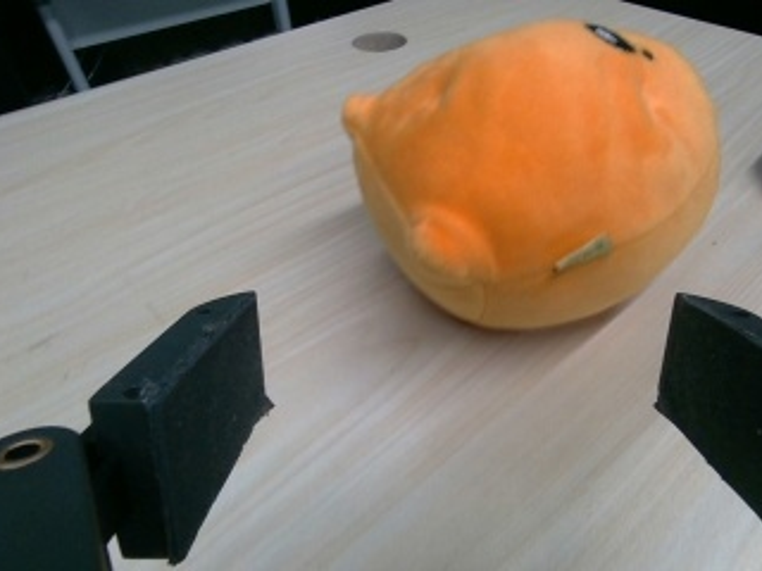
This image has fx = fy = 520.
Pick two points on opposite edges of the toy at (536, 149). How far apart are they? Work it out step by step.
Physical size ≈ 10.3 cm
Edges: (498, 35), (592, 315)
Size in pixels = √((592 - 498)² + (315 - 35)²) = 295 px
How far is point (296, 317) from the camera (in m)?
0.233
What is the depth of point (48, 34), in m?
1.562
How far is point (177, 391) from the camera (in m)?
0.068
